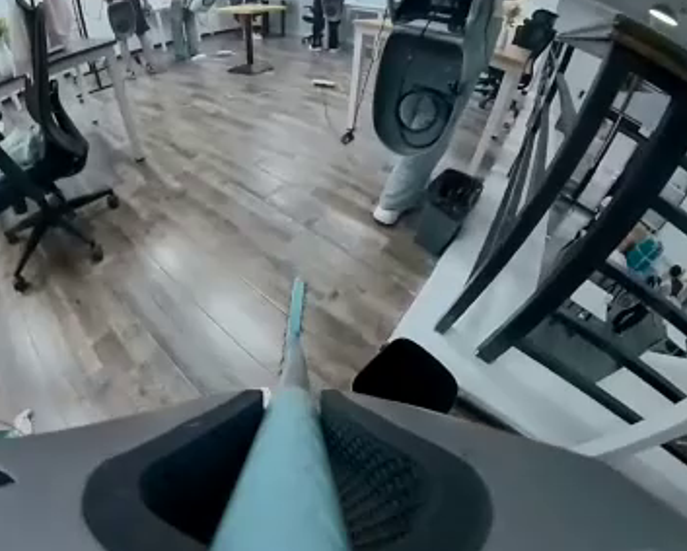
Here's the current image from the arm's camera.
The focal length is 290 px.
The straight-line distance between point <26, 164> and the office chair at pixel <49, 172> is ten centimetres.
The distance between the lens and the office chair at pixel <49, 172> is seventy-four centimetres.
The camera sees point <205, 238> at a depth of one hundred nineteen centimetres.
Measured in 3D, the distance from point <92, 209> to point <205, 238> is seventy-four centimetres.
